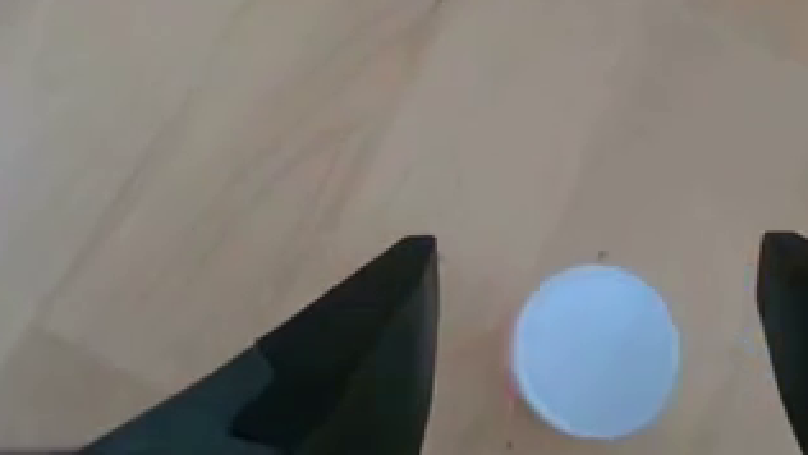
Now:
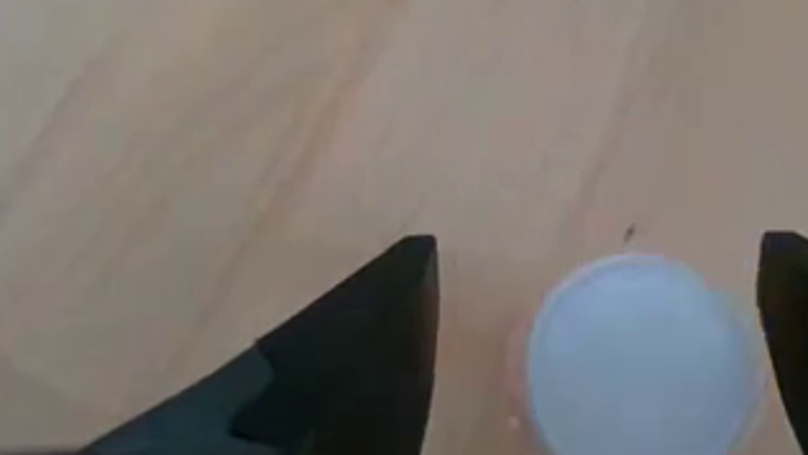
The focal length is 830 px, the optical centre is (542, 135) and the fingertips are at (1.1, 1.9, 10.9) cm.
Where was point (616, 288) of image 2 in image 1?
[580, 289]
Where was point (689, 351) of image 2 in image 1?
[640, 339]
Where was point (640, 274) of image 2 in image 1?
[599, 279]
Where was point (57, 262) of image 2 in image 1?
[145, 278]
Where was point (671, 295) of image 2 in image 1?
[623, 294]
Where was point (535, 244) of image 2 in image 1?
[524, 259]
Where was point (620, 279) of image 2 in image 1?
[583, 283]
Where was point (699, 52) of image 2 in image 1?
[655, 105]
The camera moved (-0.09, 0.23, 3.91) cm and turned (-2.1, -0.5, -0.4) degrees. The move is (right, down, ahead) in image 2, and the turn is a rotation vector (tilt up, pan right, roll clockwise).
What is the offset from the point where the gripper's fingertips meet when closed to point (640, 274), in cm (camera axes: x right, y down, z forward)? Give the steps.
Same point in image 1: (599, 279)
Lens distortion: small
With the camera's turn undone = (599, 279) rotated by (2.1, 0.5, 0.4) degrees = (605, 248)
Disparity in x = 605 − 640 = -35 px
Pixels from centre = 605 − 542 = 63 px
Depth = (focal length × move right − pixels from centre × move ahead) ÷ disparity = (830 × (-0.09) − 63 × 3.91) ÷ (-35) = (-74.7 − 246.33) ÷ (-35) = -321.03 ÷ (-35) = 9.2 cm
Right of the camera = (x − centre x) × depth ÷ focal length = (640 − 542) × 9.2 ÷ 830 = 1.1 cm
Down from the camera = (y − centre y) × depth ÷ focal length = (274 − 135) × 9.2 ÷ 830 = 1.5 cm
Offset = (right, down, depth) − fingertips = (1.1, 1.5, 9.2) − (1.1, 1.9, 10.9) = (0.0, -0.4, -1.7) cm
Between the fingers? yes
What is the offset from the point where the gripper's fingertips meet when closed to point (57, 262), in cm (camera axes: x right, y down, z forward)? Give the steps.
Same point in image 1: (145, 278)
Lens distortion: small
With the camera's turn undone = (145, 278) rotated by (2.1, 0.5, 0.4) degrees = (155, 244)
Disparity in x = 155 − 57 = 98 px
Pixels from centre = 155 − 542 = -387 px
Depth = (focal length × move right − pixels from centre × move ahead) ÷ disparity = (830 × (-0.09) − (-387) × 3.91) ÷ 98 = (-74.7 − (-1513.17)) ÷ 98 = 1438.47 ÷ 98 = 14.7 cm
Right of the camera = (x − centre x) × depth ÷ focal length = (57 − 542) × 14.7 ÷ 830 = -8.6 cm
Down from the camera = (y − centre y) × depth ÷ focal length = (262 − 135) × 14.7 ÷ 830 = 2.2 cm
Offset = (right, down, depth) − fingertips = (-8.6, 2.2, 14.7) − (1.1, 1.9, 10.9) = (-9.7, 0.3, 3.8) cm
Between the fingers? no
